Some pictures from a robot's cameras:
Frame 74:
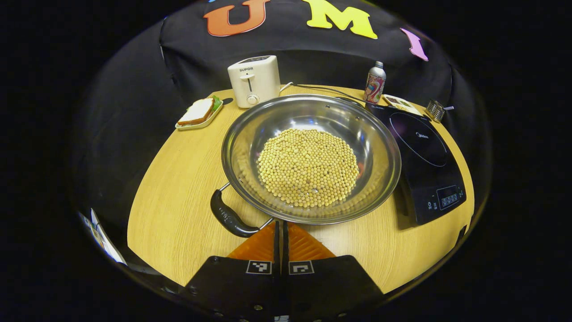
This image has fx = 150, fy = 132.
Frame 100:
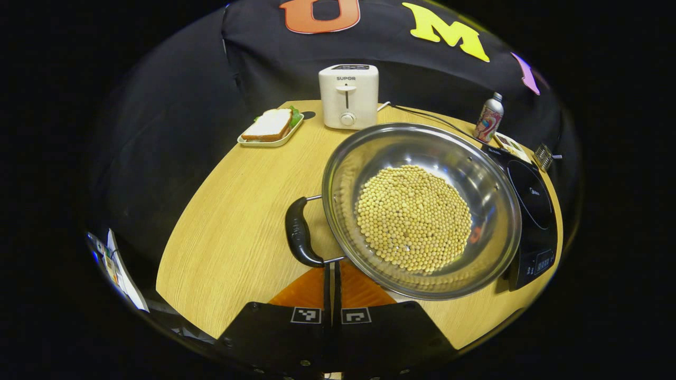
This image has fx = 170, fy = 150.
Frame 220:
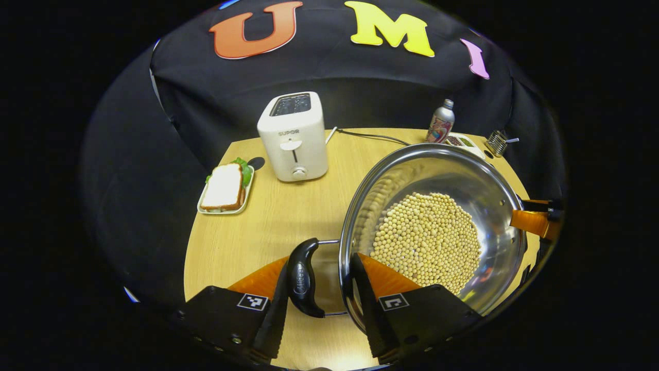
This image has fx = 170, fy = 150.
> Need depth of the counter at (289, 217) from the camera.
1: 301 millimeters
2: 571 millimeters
1
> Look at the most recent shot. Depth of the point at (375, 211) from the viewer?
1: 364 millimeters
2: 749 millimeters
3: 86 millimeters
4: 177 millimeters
4
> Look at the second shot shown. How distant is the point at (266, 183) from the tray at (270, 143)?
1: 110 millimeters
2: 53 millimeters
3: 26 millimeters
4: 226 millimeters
1
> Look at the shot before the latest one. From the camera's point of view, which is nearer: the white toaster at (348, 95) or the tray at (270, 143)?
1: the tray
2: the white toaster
2
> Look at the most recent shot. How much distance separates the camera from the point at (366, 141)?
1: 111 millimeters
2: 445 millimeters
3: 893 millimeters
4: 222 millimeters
2
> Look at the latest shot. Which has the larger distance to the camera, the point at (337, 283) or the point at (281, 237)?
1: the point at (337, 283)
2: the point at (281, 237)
2
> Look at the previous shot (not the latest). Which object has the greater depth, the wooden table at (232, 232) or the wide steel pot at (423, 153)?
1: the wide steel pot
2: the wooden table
1
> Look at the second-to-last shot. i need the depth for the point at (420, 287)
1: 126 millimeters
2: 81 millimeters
1
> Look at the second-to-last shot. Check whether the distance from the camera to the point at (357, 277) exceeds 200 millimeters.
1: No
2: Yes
1
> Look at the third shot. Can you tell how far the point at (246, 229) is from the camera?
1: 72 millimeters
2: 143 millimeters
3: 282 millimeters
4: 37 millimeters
3
